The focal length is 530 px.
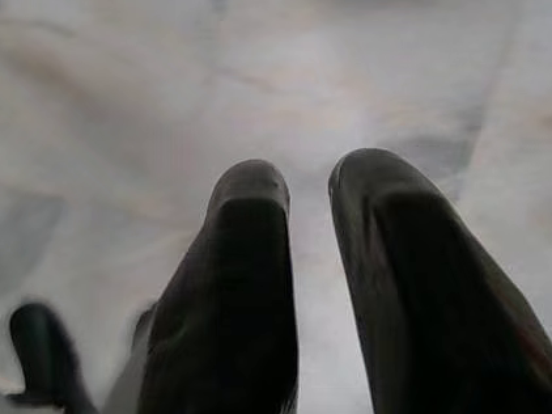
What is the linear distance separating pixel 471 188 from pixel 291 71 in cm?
25.1

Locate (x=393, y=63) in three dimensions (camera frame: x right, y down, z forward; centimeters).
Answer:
(13.7, -16.8, 62.7)

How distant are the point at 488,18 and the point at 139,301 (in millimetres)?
530

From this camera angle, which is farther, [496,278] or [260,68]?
[260,68]

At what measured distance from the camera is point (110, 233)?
2.088ft

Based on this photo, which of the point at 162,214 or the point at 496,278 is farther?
the point at 162,214

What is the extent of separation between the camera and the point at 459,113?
63.2 cm

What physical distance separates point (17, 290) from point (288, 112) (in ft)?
1.312

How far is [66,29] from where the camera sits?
24.55 inches

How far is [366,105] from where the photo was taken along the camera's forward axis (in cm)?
63.0

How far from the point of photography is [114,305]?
64.1 centimetres

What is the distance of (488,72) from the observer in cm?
63.0

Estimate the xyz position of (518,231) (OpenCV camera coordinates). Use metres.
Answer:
(0.281, 0.027, 0.641)

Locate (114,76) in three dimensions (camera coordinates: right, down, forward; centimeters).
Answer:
(-19.6, -15.8, 62.7)

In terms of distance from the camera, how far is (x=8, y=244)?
0.637m

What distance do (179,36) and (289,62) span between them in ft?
0.448

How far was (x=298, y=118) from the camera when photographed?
63.2 centimetres

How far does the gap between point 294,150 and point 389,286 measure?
57.4cm

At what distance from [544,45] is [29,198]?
25.14 inches

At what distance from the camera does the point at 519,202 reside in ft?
2.096

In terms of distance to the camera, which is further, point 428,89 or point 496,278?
point 428,89
